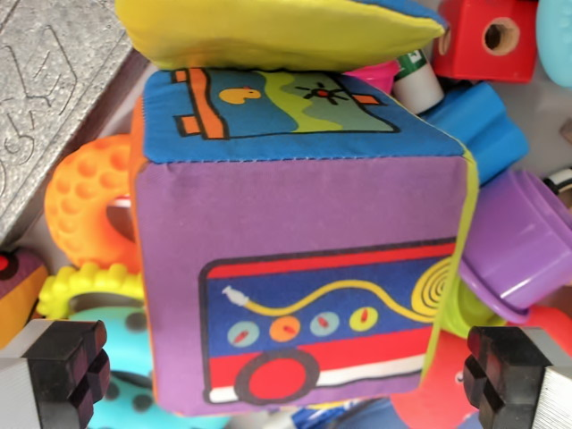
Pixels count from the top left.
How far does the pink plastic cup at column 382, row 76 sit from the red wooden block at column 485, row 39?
1.9 inches
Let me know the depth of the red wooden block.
7.3 inches
